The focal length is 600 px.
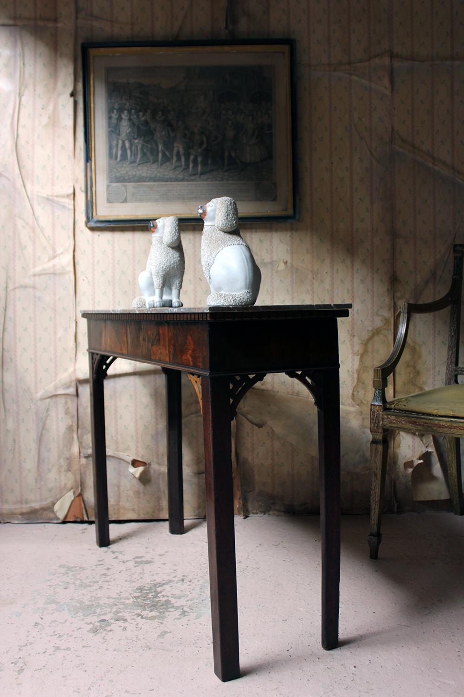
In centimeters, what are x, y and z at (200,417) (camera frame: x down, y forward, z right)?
(33, 286, -15)

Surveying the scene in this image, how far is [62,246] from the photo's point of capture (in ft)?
9.27

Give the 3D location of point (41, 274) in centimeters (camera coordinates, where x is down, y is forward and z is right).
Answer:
(-35, 283, -90)

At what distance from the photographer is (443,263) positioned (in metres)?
2.82

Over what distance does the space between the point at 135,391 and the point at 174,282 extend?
2.91 feet

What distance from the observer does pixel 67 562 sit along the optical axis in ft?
7.89

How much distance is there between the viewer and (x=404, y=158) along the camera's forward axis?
279cm

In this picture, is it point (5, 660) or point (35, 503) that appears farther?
point (35, 503)

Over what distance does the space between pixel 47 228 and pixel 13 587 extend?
1.57 m

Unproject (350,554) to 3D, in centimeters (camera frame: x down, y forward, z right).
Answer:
(82, 240, 48)

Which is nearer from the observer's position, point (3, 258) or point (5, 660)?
point (5, 660)

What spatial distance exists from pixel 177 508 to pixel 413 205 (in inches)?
69.6

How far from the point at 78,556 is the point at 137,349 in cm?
105

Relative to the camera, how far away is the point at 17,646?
178 cm

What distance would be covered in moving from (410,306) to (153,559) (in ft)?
4.83

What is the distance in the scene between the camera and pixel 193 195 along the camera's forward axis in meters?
2.78

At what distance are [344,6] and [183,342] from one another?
6.69ft

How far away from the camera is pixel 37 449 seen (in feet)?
9.46

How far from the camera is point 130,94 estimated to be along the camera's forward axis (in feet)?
9.02

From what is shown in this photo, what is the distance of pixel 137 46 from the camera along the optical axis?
271 centimetres

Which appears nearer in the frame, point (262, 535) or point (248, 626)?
point (248, 626)
